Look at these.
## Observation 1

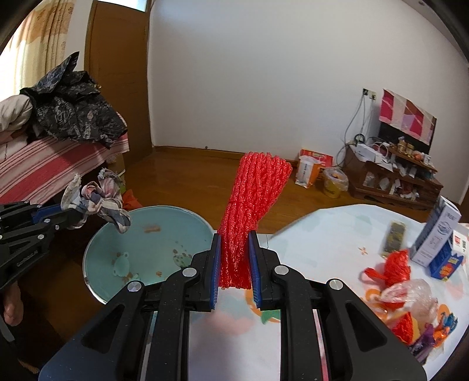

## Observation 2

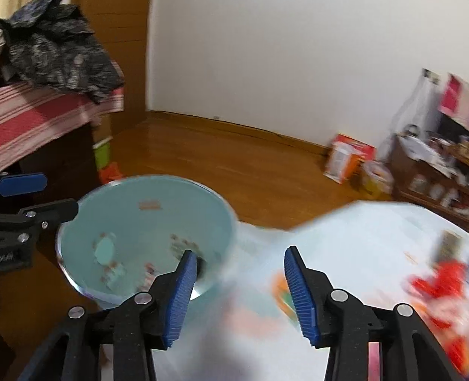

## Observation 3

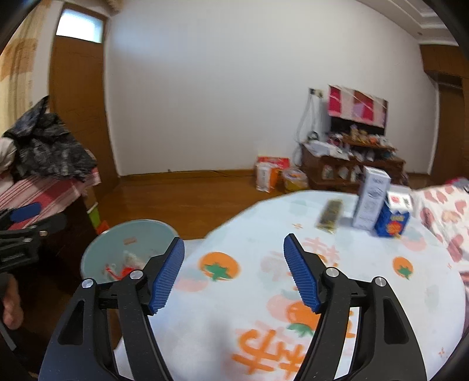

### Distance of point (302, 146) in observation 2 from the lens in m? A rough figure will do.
1.99 meters.

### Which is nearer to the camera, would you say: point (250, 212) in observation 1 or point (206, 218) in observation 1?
Point (250, 212) in observation 1.

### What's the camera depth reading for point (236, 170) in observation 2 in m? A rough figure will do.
1.59 meters.

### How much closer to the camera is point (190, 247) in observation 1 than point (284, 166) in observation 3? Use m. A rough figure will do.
1.50 meters.

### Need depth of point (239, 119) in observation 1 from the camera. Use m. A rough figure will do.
1.88 meters.

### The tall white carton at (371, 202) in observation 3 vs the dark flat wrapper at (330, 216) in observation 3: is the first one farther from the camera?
No.

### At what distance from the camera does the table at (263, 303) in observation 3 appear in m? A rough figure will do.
0.21 meters.

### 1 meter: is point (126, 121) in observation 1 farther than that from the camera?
Yes.

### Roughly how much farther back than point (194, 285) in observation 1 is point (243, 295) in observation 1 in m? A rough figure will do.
0.11 meters.

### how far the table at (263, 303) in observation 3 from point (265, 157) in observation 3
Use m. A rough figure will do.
1.95 meters.

